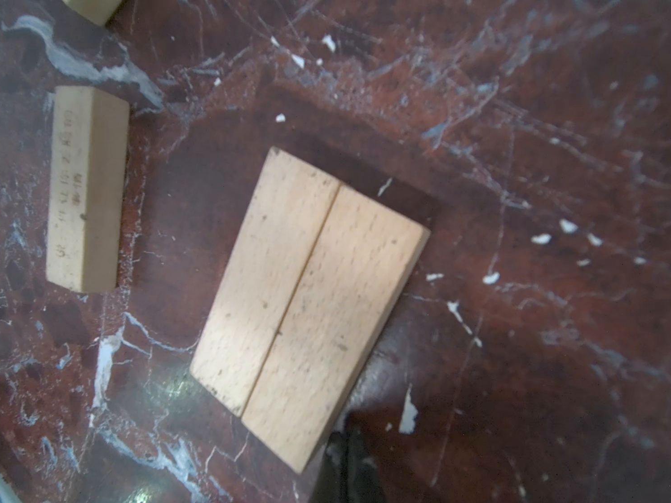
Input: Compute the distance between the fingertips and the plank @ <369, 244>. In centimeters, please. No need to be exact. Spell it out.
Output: Six centimetres
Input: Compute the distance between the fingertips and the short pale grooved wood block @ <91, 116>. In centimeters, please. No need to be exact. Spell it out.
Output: Fourteen centimetres
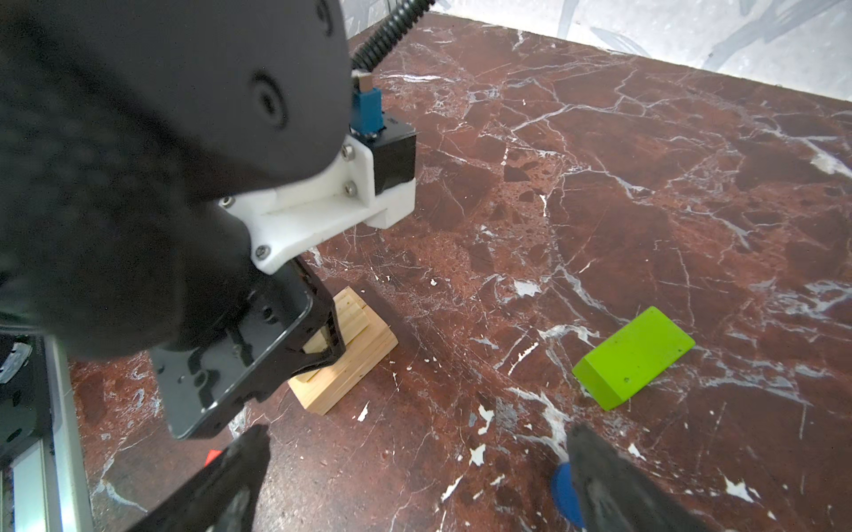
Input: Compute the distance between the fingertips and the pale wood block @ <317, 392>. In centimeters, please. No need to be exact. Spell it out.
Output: Thirteen centimetres
